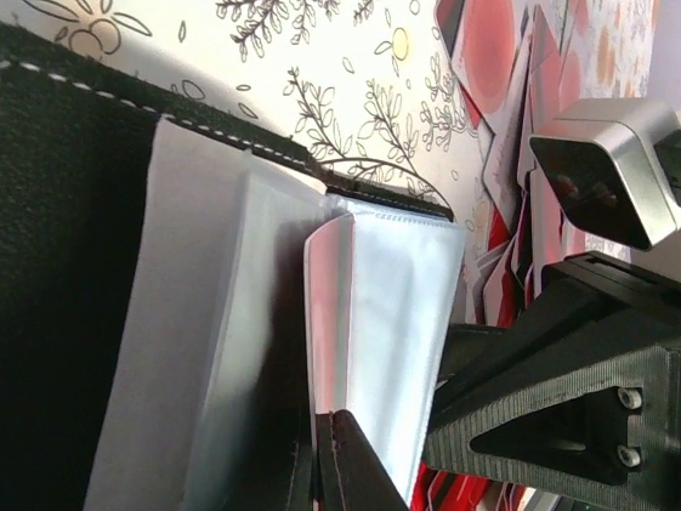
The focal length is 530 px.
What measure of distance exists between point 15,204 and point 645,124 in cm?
15.6

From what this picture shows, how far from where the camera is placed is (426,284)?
0.15 metres

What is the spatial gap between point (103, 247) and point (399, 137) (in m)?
0.10

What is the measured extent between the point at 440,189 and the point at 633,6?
0.41 metres

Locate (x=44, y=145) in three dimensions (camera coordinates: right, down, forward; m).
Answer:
(-0.039, -0.015, 0.066)

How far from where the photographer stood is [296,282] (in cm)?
9.7

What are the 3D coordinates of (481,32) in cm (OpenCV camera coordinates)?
(5.1, -8.1, 19.2)

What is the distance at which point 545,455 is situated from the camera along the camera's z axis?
0.18 metres

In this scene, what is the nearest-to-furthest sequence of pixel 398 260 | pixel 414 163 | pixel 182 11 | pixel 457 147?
pixel 182 11
pixel 398 260
pixel 414 163
pixel 457 147

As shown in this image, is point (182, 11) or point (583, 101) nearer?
point (182, 11)

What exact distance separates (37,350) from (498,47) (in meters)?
0.20

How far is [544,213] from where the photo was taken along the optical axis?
26.9 cm

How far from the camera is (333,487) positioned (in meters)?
0.07

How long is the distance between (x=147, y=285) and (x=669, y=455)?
167 mm

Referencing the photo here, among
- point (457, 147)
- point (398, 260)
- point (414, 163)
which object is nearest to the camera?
point (398, 260)

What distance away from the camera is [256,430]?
3.53 inches

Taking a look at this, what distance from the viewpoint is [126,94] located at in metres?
0.07

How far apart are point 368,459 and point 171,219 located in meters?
0.04

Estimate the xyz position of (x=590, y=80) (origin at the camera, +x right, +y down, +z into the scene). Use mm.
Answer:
(168, -118, 362)

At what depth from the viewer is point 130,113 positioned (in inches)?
2.97

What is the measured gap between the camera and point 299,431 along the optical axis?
8.1 centimetres

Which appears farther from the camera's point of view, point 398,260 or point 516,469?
point 516,469

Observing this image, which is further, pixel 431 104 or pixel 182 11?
pixel 431 104
